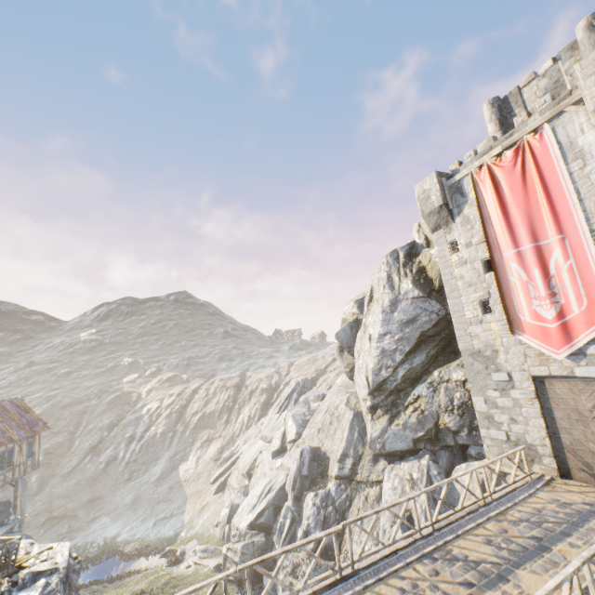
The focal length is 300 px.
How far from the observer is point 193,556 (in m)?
25.4

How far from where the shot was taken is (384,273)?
21.9 meters

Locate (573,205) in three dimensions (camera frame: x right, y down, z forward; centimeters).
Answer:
(1014, -337, 1095)

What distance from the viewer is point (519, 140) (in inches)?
488

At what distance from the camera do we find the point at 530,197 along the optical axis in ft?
39.9

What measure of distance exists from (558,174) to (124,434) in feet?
194

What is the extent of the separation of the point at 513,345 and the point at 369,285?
15811 millimetres

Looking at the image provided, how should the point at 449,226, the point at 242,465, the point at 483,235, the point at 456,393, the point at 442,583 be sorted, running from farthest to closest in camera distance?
the point at 242,465, the point at 456,393, the point at 449,226, the point at 483,235, the point at 442,583

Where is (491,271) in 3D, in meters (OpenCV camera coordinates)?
(9.04, -1.19, 13.87)

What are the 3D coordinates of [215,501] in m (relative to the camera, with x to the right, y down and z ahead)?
(-9.28, 23.02, 33.56)

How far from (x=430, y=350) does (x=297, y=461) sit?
15189 mm

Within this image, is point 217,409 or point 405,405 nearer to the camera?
point 405,405

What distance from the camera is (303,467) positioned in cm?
2502

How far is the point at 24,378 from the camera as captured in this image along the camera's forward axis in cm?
6781

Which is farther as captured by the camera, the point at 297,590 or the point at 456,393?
the point at 456,393

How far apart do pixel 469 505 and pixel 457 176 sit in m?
14.3

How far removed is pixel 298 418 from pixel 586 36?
34358 mm

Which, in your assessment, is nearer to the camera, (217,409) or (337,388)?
(337,388)

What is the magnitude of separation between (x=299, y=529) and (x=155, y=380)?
57139 mm

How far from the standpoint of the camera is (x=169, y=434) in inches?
1887

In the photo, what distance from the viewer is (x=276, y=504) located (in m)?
24.8

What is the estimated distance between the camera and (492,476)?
550 inches

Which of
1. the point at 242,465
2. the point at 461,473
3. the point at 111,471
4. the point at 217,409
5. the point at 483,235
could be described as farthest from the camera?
the point at 217,409
